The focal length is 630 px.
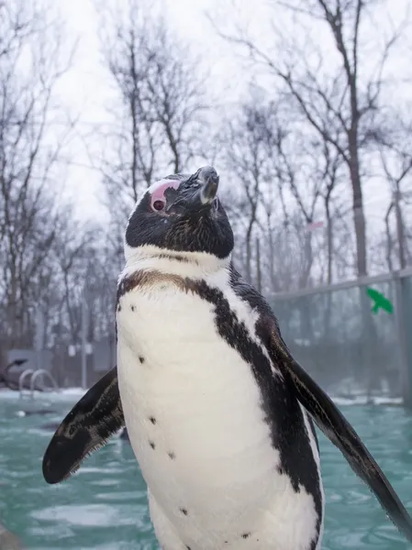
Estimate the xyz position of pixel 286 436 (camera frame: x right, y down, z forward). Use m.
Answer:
(0.16, 0.32, 1.27)

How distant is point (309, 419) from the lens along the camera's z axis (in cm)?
142

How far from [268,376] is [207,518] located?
0.99ft

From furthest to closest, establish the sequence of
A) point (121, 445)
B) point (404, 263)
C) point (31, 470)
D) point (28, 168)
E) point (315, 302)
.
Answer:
point (28, 168), point (315, 302), point (404, 263), point (121, 445), point (31, 470)

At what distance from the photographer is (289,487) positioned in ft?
4.14

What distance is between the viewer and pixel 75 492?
2809mm

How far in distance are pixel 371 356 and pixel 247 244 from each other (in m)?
2.20

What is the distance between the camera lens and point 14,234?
648 inches

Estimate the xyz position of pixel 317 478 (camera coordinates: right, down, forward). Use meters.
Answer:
(0.24, 0.43, 1.34)

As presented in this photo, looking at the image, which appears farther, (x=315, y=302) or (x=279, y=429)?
(x=315, y=302)

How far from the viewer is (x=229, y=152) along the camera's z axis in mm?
14906

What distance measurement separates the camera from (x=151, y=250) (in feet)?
4.00

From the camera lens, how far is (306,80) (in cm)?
1128

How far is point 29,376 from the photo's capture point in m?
11.6

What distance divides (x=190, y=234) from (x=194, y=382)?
276mm

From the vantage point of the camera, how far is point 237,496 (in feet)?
3.99

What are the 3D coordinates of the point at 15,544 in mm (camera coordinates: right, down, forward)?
(-562, 796, 1869)

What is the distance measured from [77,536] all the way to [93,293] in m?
8.92

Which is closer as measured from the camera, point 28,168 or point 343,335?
point 343,335

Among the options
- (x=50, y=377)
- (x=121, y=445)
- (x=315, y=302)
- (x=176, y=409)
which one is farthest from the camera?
(x=50, y=377)

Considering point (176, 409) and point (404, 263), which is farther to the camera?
point (404, 263)

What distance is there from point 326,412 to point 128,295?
1.53 feet

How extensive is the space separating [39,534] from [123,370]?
3.73 ft
